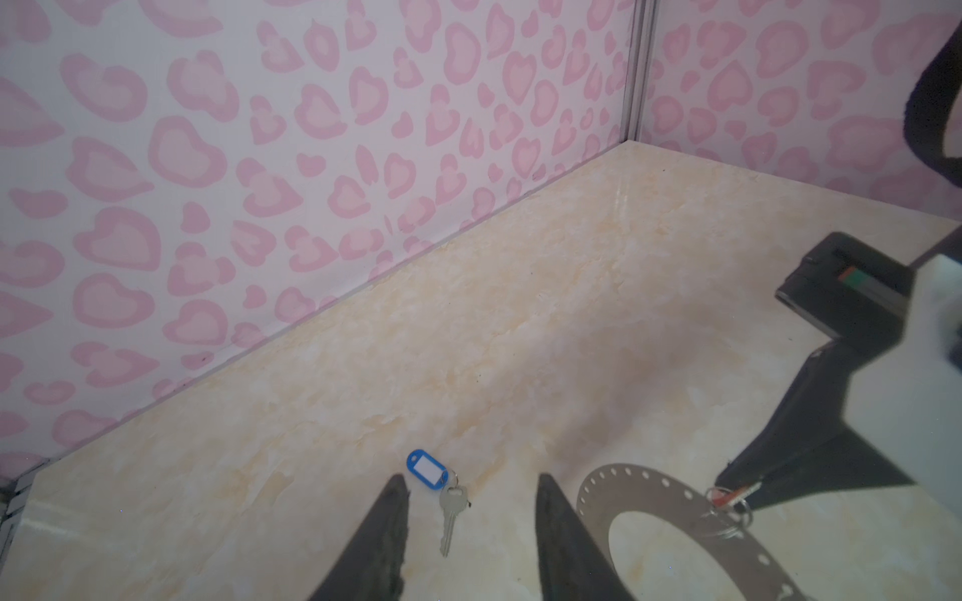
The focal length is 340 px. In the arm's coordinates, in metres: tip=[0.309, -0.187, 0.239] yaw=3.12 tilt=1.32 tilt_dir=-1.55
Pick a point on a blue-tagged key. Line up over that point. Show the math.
Blue-tagged key: pixel (426, 466)
Going straight down, the gripper lands: below the image
Offset right in the image ~ -0.078 m
Offset up in the image ~ 0.112 m
Image right, in the arm's axes = (cos(yaw), sin(yaw)) = (cos(3.12), sin(3.12)) = (-1.000, 0.022)
Image up, in the arm's axes = (-sin(yaw), cos(yaw)) = (-0.022, -1.000)
Move = offset right * image right + offset up * image up = -0.078 * (-1.000, 0.022) + 0.112 * (-0.022, -1.000) = (0.076, -0.114) m
Goal = tip + move = (0.309, -0.187) + (0.076, -0.114) = (0.385, -0.301) m
Length of the move = sqrt(0.076**2 + (-0.114)**2) = 0.137 m
Lined up before the move (within 0.02 m)? 0.137 >= 0.02, so no
